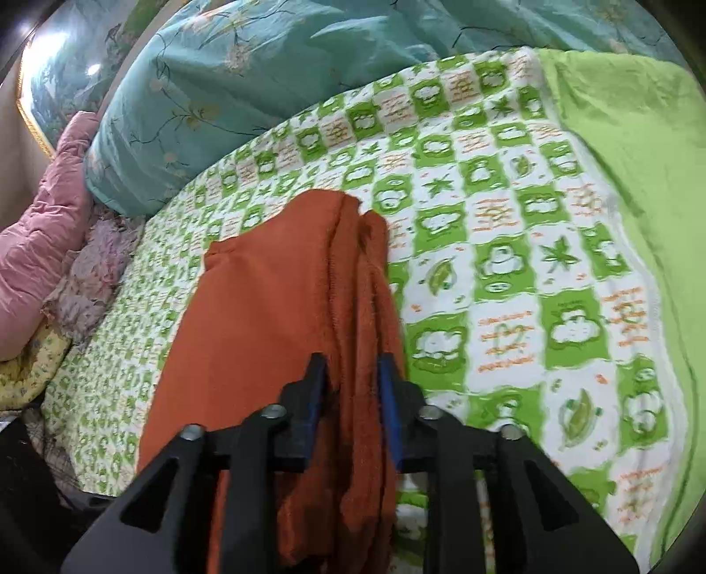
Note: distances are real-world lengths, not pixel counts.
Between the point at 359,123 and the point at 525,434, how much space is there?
1.076 feet

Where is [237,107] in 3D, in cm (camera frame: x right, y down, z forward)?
(-17.4, -28.2, 32.4)

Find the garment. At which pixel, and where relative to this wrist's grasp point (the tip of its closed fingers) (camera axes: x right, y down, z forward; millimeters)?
[283,318], offset (-39, -21, 21)

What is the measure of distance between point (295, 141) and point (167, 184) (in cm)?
36.8

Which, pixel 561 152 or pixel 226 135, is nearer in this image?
pixel 561 152

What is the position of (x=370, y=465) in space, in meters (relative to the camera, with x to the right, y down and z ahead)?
(0.009, 0.072, 0.096)

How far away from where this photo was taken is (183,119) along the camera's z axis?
1.105ft

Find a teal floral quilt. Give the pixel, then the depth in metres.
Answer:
(247, 75), 0.270 metres

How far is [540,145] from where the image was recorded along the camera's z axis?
6.76 inches

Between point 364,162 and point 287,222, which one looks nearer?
point 287,222

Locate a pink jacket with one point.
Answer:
[40,230]

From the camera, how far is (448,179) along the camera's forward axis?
20.3 centimetres

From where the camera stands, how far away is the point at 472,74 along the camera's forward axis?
0.201m

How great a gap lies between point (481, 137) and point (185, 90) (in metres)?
0.437

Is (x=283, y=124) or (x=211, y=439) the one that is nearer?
(x=211, y=439)

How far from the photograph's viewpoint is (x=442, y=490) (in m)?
0.048

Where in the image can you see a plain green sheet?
(636, 146)

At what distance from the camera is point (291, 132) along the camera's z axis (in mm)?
316

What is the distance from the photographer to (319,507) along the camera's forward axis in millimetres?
84

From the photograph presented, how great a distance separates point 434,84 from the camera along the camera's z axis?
0.732 feet

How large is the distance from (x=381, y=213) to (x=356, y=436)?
0.173m
